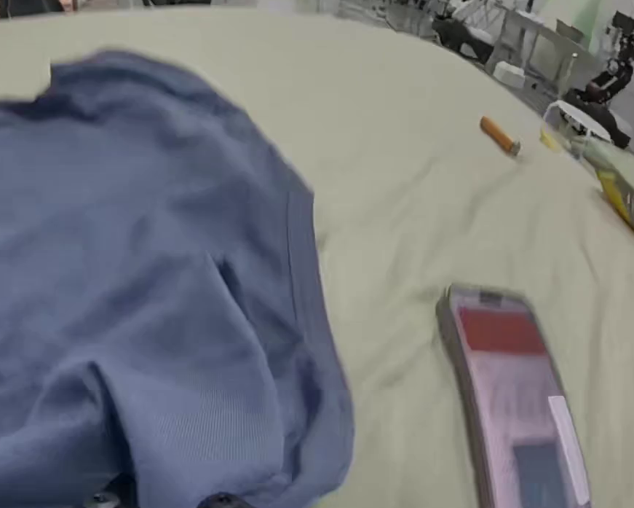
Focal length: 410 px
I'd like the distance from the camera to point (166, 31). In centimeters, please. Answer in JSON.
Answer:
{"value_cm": 65.0}
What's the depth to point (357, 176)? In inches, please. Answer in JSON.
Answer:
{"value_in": 14.8}
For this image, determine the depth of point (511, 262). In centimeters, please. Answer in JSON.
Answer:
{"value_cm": 34.6}
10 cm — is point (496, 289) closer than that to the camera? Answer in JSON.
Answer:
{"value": false}
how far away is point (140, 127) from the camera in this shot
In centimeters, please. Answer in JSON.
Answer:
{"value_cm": 34.2}
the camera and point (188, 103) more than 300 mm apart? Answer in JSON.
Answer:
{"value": true}
